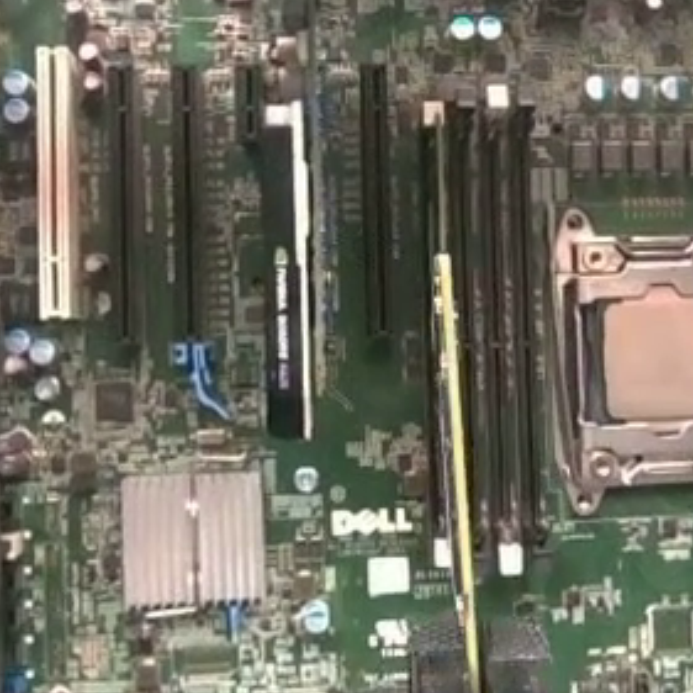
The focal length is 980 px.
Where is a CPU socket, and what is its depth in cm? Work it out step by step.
Pixel: (664, 395)
Edges: (664, 237), (664, 484)
Apparent size = 484 - 237 = 247 px
Actual size ≈ 8.3 cm
Depth = focal length * actual size / apparent size = 980 * 8.3 / 247 = 32.9 cm
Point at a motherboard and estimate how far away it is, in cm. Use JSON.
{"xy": [230, 171], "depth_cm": 32.4}
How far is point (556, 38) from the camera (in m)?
0.337
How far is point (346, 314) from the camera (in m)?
0.327
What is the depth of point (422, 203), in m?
0.329
